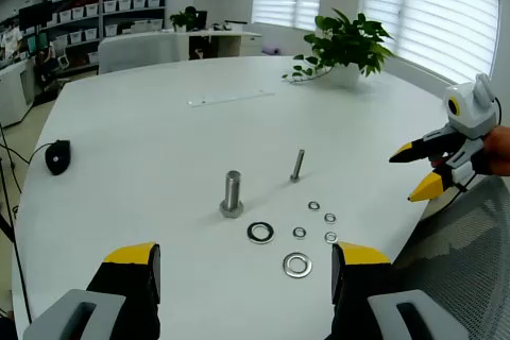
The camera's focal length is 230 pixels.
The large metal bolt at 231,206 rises 6.7 cm from the work surface.
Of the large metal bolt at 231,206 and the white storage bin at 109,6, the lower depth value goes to the large metal bolt.
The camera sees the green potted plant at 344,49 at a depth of 84.1 cm.
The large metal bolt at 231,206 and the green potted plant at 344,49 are 87.7 cm apart.
